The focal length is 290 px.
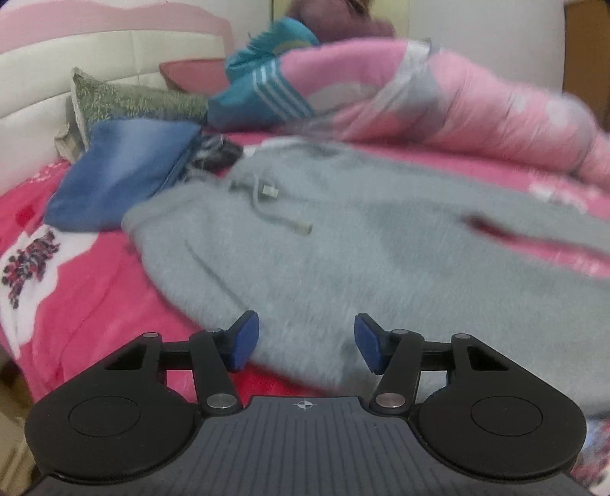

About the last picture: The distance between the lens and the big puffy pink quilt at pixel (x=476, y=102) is 515 mm.
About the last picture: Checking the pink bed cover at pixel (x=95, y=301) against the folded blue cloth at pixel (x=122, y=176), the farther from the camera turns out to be the folded blue cloth.
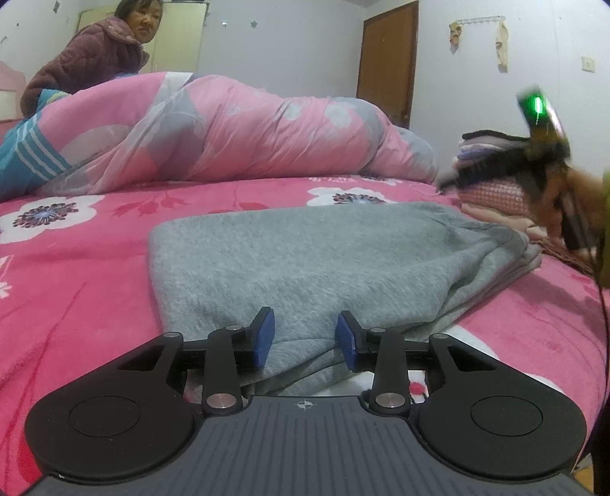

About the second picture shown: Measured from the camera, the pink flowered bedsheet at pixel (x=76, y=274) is 196 mm away.
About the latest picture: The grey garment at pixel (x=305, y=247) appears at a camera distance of 242 mm.
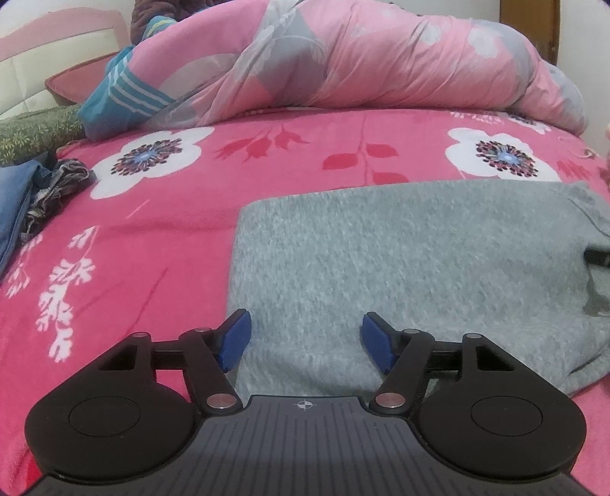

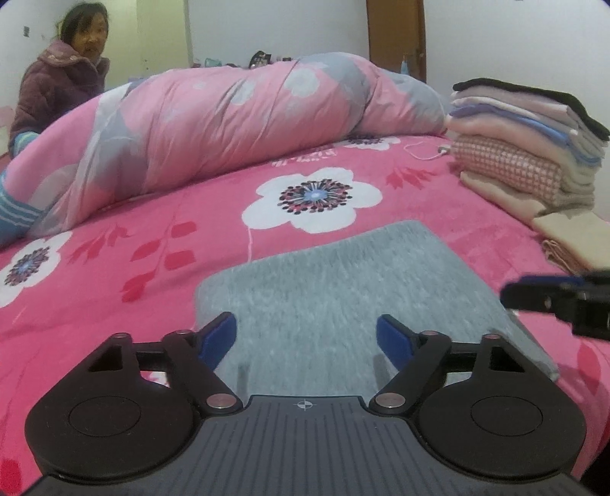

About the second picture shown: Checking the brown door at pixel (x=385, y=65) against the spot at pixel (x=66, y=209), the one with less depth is the spot at pixel (x=66, y=209).
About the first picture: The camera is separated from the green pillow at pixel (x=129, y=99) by 552 mm.
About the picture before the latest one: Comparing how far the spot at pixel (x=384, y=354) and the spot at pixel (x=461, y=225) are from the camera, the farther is the spot at pixel (x=461, y=225).
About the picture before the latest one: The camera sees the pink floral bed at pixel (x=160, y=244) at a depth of 241 mm.
